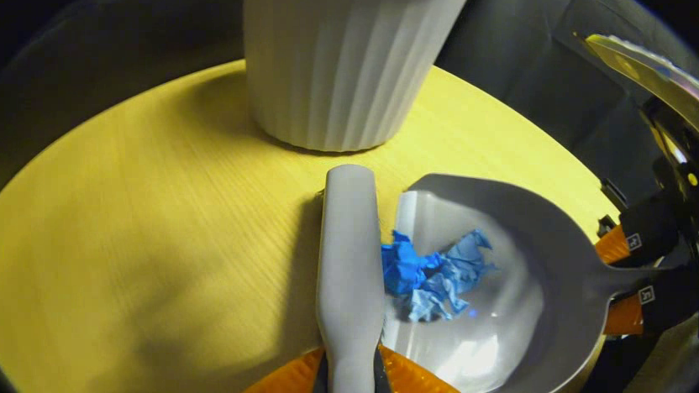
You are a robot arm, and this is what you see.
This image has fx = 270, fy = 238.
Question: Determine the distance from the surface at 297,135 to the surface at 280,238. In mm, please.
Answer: 104 mm.

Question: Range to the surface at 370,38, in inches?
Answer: 6.0 in.

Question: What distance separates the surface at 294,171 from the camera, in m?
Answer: 0.221 m.

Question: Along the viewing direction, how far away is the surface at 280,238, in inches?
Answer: 7.1 in.

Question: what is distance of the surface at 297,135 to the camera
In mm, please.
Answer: 225 mm.

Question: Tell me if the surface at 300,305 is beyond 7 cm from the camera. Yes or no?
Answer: Yes.

